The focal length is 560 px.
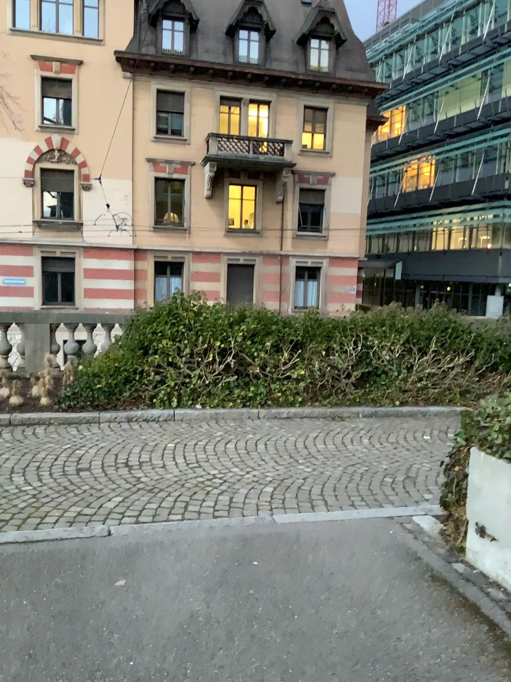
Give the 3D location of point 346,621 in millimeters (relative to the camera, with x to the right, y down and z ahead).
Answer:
(426, 1336, 2621)

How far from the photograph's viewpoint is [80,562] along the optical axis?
3086 mm

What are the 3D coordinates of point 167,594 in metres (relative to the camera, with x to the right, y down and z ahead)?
(-0.43, 1.30, 2.80)

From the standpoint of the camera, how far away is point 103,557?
124 inches

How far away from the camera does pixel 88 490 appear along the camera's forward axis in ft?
14.2

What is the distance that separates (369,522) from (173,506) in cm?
140

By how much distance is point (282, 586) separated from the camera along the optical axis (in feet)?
9.60

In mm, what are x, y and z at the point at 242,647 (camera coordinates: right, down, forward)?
(-50, 1290, 2316)

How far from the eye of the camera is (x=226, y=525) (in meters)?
3.65

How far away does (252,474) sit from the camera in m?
4.68

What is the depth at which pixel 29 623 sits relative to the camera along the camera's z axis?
2502 mm

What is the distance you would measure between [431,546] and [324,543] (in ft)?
2.08

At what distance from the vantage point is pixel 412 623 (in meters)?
2.66

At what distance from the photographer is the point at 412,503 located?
4.40 meters
